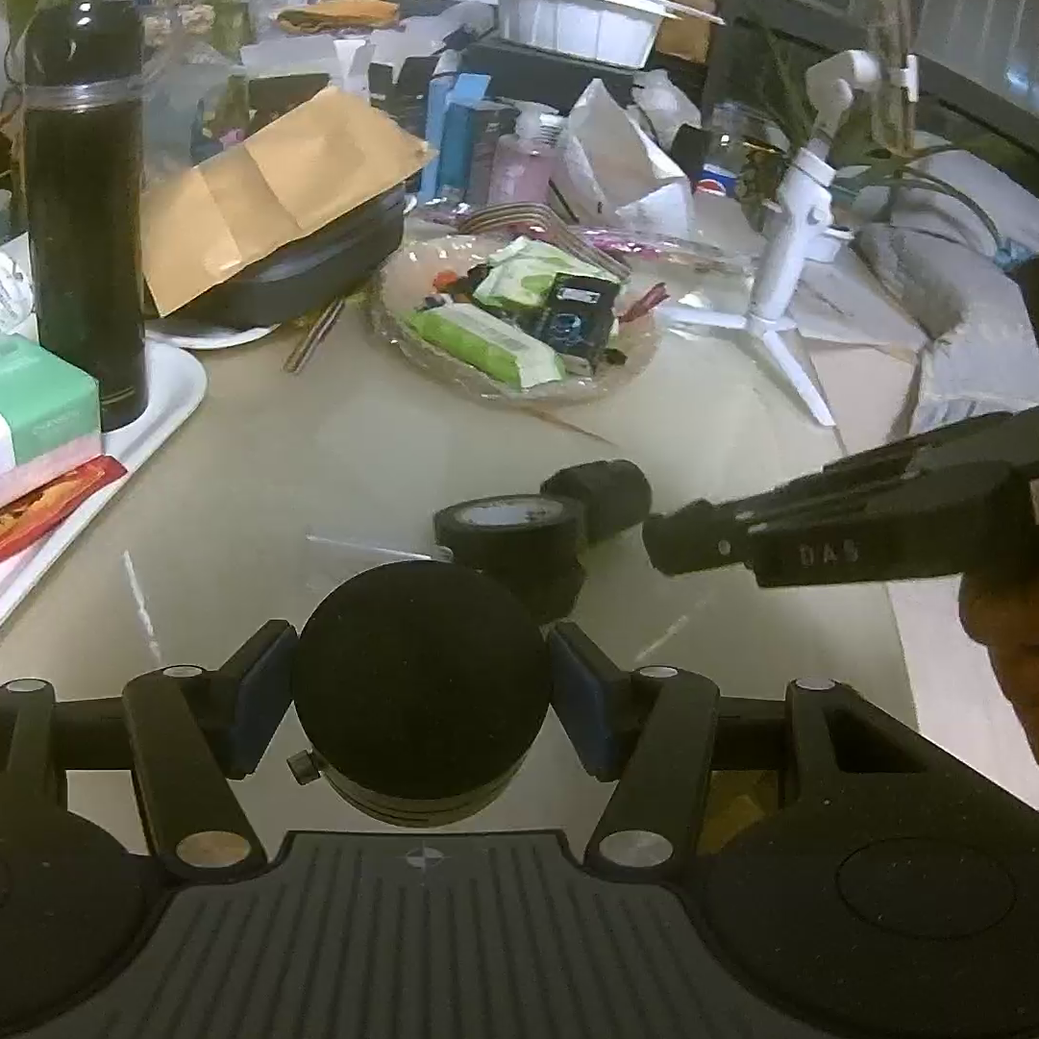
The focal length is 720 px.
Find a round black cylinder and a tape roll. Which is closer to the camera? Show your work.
Round black cylinder: at (418, 678), depth ≈ 12.9 cm
Tape roll: at (509, 530), depth ≈ 31.8 cm
Compare the depths: 12.9 < 31.8
Answer: round black cylinder
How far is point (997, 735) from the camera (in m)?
0.834
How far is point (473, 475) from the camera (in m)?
0.415
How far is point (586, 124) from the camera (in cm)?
68.6
